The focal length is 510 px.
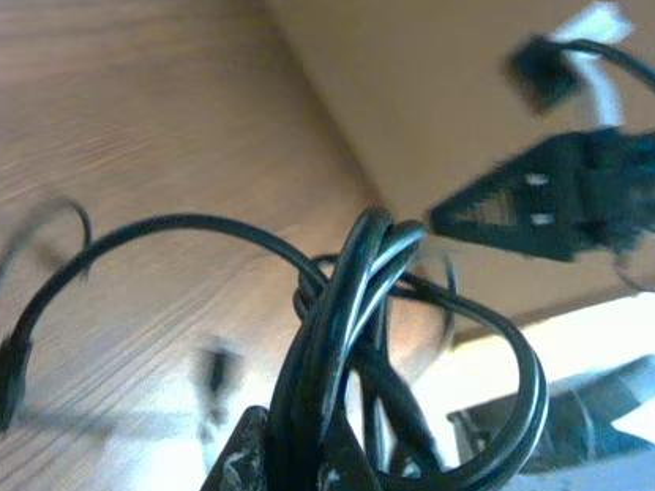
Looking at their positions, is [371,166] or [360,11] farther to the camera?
[371,166]

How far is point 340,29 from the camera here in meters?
0.912

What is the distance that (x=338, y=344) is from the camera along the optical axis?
9.4 cm

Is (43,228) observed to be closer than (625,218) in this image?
No

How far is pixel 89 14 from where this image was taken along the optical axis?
1.793ft

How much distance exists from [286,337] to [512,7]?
61.6cm

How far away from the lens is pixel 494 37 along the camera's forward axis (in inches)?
32.82

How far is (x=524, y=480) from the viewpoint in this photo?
1.628ft

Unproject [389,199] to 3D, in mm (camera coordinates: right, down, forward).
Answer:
(119, -89, 1016)

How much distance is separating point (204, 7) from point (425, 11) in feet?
1.172

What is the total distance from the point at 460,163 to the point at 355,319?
34.79 inches

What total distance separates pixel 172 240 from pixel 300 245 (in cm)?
22.5

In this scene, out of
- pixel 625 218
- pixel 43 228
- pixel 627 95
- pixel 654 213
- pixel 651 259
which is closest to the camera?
pixel 625 218

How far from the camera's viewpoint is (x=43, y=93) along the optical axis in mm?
456

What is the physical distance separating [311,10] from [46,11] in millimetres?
521

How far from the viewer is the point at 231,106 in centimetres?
70.3

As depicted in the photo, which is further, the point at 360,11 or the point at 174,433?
the point at 360,11

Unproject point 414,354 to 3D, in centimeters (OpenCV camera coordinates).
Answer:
(14.2, 18.0, 84.7)

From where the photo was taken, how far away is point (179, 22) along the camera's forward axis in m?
0.683

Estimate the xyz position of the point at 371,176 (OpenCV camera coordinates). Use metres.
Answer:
(0.085, -0.134, 1.007)

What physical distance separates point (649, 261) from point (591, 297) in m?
0.126

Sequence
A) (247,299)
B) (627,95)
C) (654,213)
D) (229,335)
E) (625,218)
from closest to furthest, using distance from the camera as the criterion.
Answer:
1. (625,218)
2. (654,213)
3. (229,335)
4. (247,299)
5. (627,95)

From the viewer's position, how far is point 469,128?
907mm
